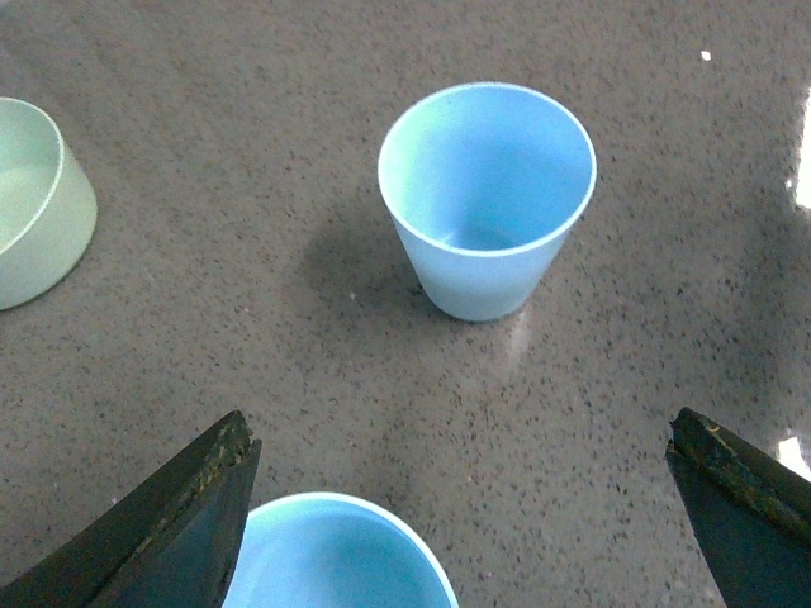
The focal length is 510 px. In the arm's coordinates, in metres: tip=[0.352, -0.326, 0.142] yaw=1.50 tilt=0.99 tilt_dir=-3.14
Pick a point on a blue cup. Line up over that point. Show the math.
Blue cup: at (488, 165)
Spot straight below the gripper: (453, 492)
Offset right in the image: about 0.019 m
Offset up in the image: about 0.127 m
Image right, in the arm's axes = (cos(yaw), sin(yaw)) = (cos(1.50), sin(1.50)) = (0.071, 0.997)
Image up, in the arm's axes = (-sin(yaw), cos(yaw)) = (-0.997, 0.071)
Move = offset right * image right + offset up * image up = 0.019 * (0.071, 0.997) + 0.127 * (-0.997, 0.071) = (-0.125, 0.028) m
New position = tip + move = (0.352, -0.326) + (-0.125, 0.028) = (0.227, -0.298) m
Length of the move = sqrt((-0.125)^2 + 0.028^2) = 0.128 m
Already lined up (within 0.02 m)? 0.128 >= 0.02, so no
